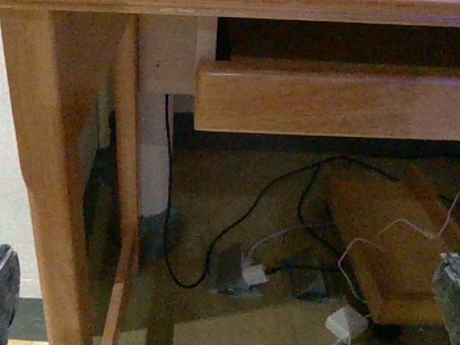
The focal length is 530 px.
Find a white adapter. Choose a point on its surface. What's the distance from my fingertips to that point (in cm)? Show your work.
Where the fingertips would meet: at (225, 269), depth ~ 10.2 cm
White adapter: at (345, 323), depth ~ 97.9 cm
Ahead = object depth - fingertip depth = 97.9 - 10.2 = 87.7 cm
Right of the fingertips ~ 30.1 cm
Down from the fingertips ~ 28.6 cm
Straight-line distance = sqrt(ahead**2 + right**2 + down**2) = sqrt(87.7**2 + 30.1**2 + 28.6**2) = 97.0 cm
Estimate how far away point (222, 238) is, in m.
1.19
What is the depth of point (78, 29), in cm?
39.1
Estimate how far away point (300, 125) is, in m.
0.36
